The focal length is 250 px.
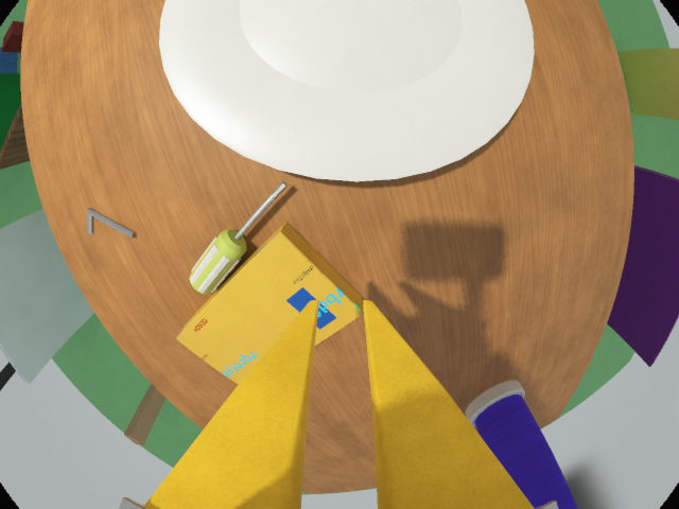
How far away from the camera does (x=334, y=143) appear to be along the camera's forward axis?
5.23 inches

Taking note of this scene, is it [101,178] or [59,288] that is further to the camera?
[59,288]

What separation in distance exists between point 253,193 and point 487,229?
0.557 ft

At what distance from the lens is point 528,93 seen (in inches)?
4.94

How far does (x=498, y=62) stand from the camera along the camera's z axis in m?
0.11

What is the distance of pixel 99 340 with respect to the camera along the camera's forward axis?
56.49 inches

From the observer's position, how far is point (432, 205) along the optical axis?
0.16m

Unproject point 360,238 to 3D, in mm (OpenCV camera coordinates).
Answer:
(14, -11, 170)

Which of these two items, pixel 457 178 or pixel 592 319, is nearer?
pixel 457 178

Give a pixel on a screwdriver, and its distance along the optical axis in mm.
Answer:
(226, 251), 148 mm

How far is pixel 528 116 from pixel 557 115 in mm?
37

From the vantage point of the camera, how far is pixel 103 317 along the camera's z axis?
20.0 centimetres

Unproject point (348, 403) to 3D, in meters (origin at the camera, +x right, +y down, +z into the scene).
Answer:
(0.010, 0.164, 0.248)

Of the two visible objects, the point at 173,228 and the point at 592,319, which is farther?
the point at 592,319

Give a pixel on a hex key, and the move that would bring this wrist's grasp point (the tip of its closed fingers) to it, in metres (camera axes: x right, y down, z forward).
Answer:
(107,222), offset (-0.198, -0.047, 0.050)

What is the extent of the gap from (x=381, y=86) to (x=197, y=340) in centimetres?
22.8

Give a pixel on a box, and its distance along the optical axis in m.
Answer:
(268, 304), 0.164 m

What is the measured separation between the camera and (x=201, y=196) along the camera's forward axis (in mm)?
154

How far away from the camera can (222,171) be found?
0.15m

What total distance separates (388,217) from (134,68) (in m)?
0.23
